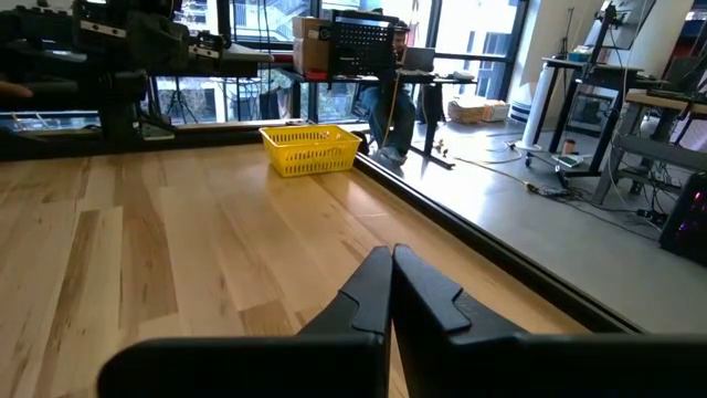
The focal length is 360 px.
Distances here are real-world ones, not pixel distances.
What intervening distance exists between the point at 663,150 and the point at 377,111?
2086 millimetres

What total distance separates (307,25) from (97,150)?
185.7 cm

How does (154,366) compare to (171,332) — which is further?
(171,332)

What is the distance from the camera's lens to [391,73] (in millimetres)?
2576

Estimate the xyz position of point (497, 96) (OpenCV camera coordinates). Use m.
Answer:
(2.051, -1.530, 5.337)

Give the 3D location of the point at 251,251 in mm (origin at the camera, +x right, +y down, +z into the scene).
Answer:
(-119, 57, 390)

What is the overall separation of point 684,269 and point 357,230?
2485 mm

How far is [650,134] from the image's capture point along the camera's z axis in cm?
281.4

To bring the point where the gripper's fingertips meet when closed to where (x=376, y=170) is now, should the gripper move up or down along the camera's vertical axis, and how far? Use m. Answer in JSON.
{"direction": "up", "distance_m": 0.066}

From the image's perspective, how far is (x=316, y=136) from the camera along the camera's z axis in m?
0.688

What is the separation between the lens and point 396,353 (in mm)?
283

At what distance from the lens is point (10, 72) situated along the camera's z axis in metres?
0.566

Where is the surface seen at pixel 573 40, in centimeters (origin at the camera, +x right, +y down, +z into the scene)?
(323.0, -240.3, 537.5)

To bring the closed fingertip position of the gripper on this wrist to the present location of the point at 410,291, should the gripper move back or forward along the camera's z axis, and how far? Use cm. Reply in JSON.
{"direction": "back", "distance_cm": 3.2}

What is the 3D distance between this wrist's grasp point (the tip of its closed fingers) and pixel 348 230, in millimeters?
342

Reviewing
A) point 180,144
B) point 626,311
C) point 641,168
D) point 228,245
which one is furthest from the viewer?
point 641,168

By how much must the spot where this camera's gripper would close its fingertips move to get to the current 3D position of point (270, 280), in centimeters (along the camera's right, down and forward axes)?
(-9.9, 6.1, 24.1)

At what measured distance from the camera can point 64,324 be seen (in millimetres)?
279

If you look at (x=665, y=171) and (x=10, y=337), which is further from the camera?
(x=665, y=171)

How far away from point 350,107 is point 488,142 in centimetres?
162.9

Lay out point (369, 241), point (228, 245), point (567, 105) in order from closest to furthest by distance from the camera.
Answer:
point (228, 245) < point (369, 241) < point (567, 105)

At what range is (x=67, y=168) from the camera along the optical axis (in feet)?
1.807

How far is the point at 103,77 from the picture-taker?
56.3 centimetres

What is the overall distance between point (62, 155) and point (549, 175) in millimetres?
3491

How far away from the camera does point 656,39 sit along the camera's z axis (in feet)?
9.059

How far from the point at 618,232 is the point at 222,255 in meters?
2.768

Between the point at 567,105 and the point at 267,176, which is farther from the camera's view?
the point at 567,105
